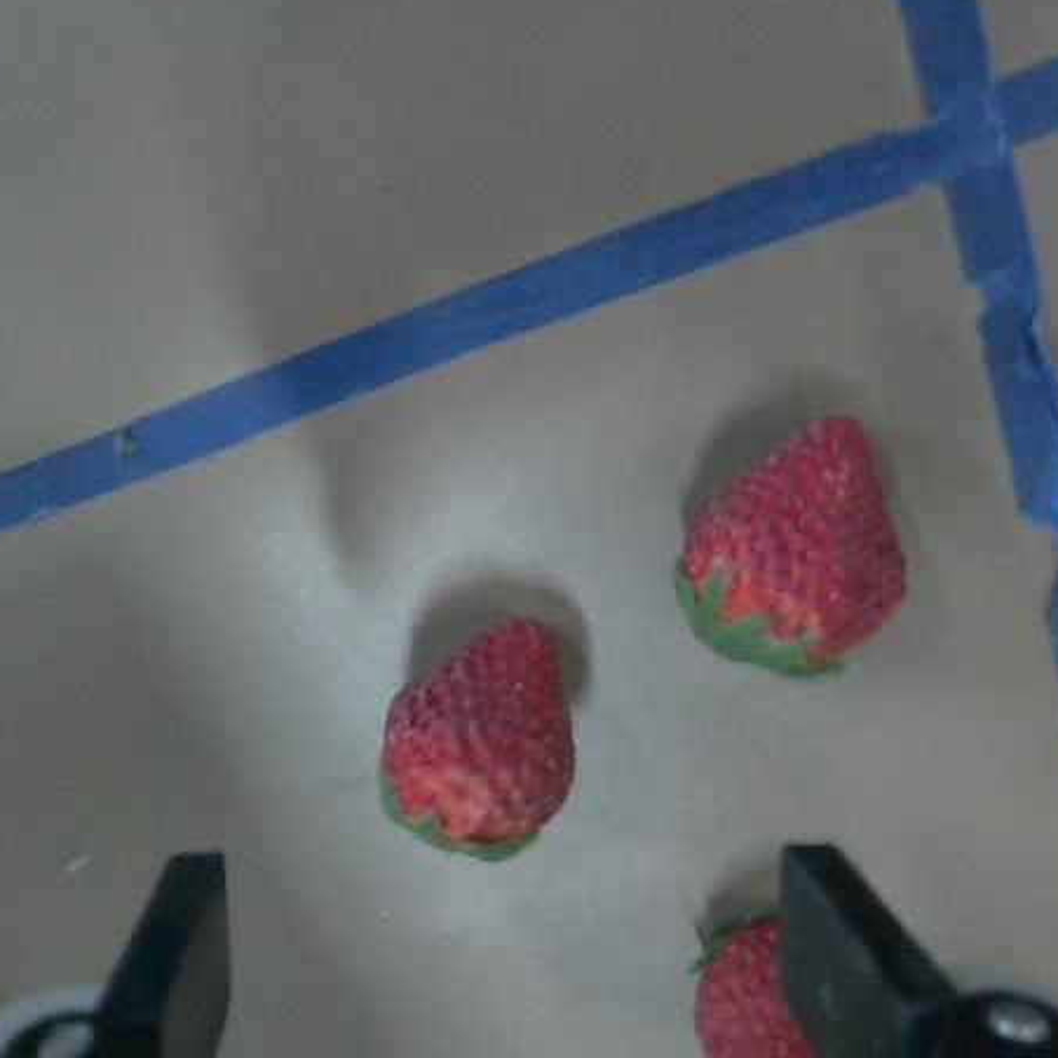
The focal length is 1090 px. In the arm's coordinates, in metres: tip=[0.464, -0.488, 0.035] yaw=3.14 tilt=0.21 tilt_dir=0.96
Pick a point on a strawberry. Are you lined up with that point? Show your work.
Strawberry: pixel (791, 571)
Going straight down, the gripper lands at: (503, 847)
Error right in the image ≈ 0.040 m
Error up in the image ≈ 0.047 m
Image right, in the arm's axes = (cos(yaw), sin(yaw)) = (cos(3.14), sin(3.14)) = (-1.000, 0.002)
Image up, in the arm's axes = (-sin(yaw), cos(yaw)) = (-0.002, -1.000)
Move = error right × image right + error up × image up = 0.040 × (-1.000, 0.002) + 0.047 × (-0.002, -1.000) = (-0.040, -0.047) m
Target = tip + move = (0.464, -0.488) + (-0.040, -0.047) = (0.424, -0.535) m
Length of the move = √((-0.040)² + (-0.047)²) = 0.062 m
Lined up (within 0.02 m)? 0.062 ≥ 0.02, so no
